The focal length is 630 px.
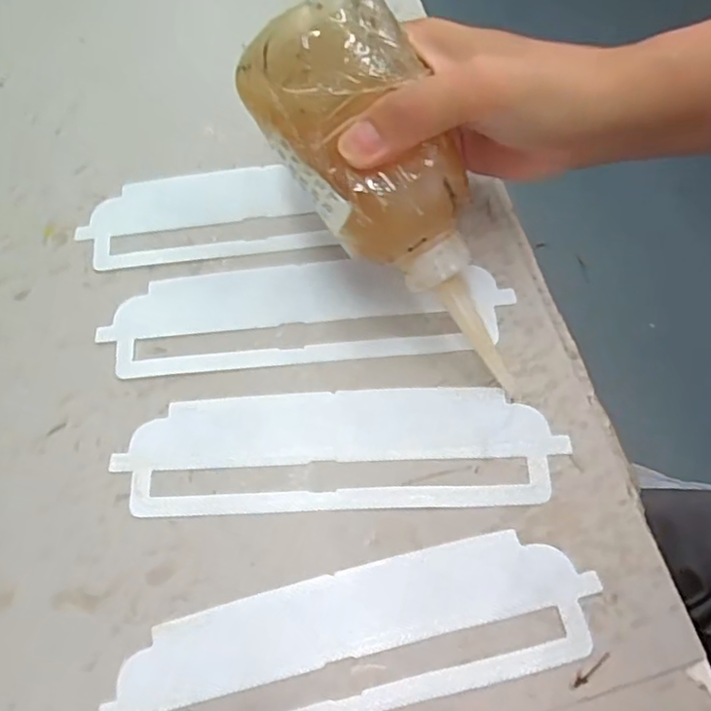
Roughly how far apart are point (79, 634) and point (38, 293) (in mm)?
163

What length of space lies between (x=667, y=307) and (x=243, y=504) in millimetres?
1111

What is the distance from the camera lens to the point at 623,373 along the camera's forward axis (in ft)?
3.995

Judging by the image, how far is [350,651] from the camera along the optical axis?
0.244m

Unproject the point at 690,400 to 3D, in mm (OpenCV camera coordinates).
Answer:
(644, 87, 1204)

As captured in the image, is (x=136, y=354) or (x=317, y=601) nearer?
(x=317, y=601)

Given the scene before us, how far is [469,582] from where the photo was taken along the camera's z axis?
0.251 meters

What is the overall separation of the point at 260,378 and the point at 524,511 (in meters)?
0.130

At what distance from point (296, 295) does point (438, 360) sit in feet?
0.250

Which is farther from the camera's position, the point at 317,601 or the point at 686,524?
the point at 686,524

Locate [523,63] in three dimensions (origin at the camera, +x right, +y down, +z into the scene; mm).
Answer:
(62, -108, 231)

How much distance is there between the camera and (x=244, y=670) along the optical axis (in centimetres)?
24.5

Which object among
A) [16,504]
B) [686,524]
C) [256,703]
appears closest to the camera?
[256,703]

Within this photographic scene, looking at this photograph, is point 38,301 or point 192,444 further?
point 38,301

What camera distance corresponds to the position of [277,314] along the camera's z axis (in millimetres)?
303

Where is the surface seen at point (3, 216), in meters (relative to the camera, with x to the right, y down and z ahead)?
(-0.185, -0.073, 0.329)

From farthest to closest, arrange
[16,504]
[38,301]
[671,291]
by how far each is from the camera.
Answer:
[671,291] > [38,301] > [16,504]

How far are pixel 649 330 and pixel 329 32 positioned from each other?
111.6 cm

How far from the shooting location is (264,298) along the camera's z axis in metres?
0.307

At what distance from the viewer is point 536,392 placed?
0.279m

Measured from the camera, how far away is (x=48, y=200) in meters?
0.333

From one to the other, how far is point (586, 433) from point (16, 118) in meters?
0.350

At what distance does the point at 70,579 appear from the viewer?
261 millimetres
